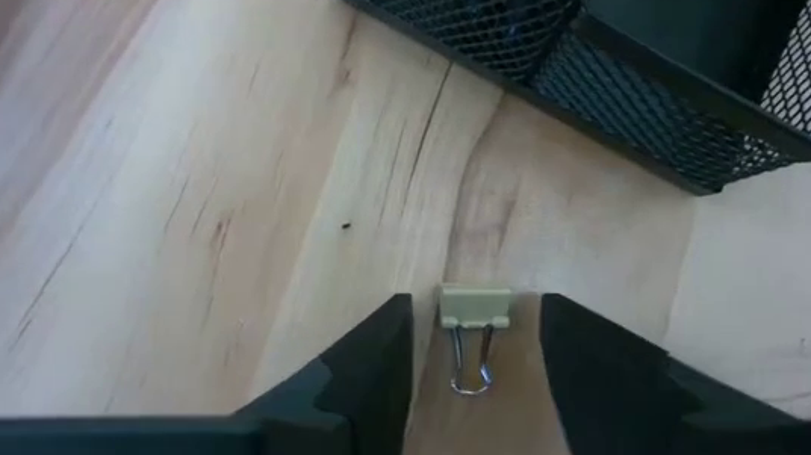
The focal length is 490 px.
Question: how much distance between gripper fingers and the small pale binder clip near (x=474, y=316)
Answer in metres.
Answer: 0.002 m.

